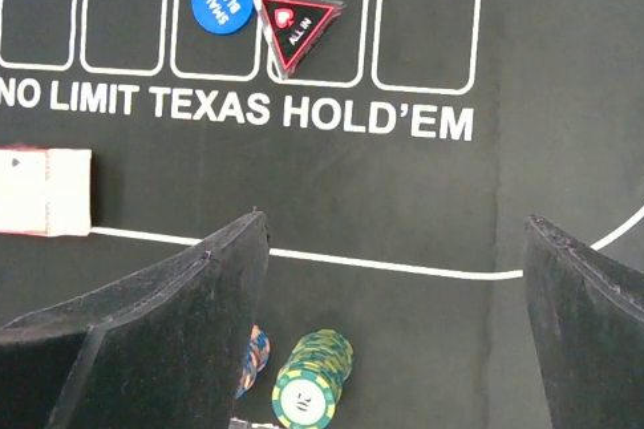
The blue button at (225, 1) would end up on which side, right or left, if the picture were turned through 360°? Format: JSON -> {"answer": "left"}
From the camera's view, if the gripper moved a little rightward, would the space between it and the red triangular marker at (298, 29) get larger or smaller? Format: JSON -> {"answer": "larger"}
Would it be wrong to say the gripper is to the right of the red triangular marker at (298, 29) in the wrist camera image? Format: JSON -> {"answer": "no"}
